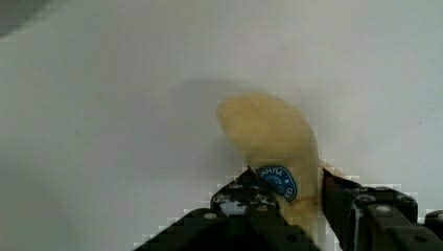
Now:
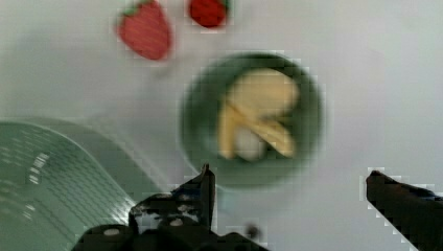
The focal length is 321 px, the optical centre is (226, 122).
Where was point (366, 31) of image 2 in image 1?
out of view
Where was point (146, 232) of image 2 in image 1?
on the gripper
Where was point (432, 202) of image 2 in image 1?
on the gripper
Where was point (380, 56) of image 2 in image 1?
out of view
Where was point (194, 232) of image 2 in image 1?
on the gripper
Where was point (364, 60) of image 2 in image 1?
out of view
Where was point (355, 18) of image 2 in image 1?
out of view
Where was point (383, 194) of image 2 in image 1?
on the gripper
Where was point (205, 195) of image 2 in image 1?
on the gripper
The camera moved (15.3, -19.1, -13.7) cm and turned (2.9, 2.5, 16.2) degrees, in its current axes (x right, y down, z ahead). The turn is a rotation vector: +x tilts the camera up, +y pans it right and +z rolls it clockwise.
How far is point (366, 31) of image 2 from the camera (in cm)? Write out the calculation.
Match in image 1: out of view, so can't triangulate
Estimated depth ~ 34.5 cm
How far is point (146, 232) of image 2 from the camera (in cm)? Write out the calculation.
Match in image 1: it moves with the camera, so can't triangulate
Estimated depth ~ 10.4 cm
